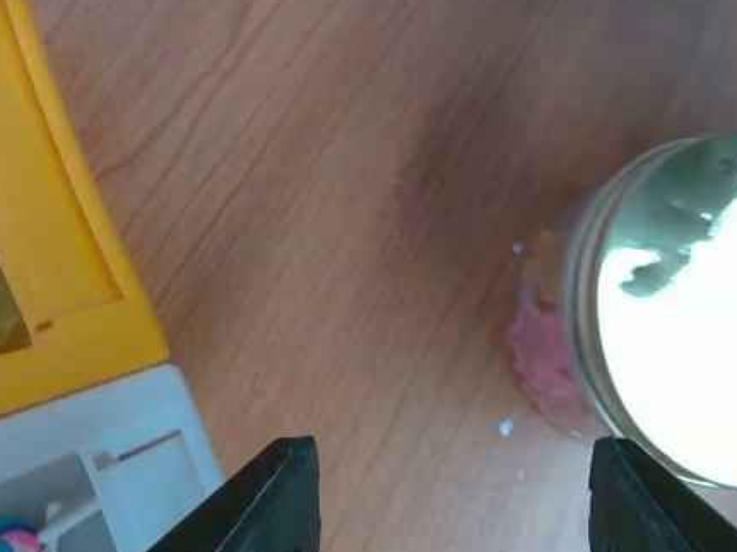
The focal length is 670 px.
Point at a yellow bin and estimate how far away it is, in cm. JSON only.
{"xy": [79, 296], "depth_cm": 14.4}
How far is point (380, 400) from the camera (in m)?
0.195
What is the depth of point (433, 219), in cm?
21.0
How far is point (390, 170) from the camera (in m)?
0.209
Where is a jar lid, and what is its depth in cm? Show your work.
Location: (734, 308)
Opposite edges: (732, 135), (732, 486)
Size in the image = 486 - 135 = 351 px
Real size ≈ 7.7 cm
Depth = focal length × real size / size in the image = 670 × 7.7 / 351 = 14.7 cm
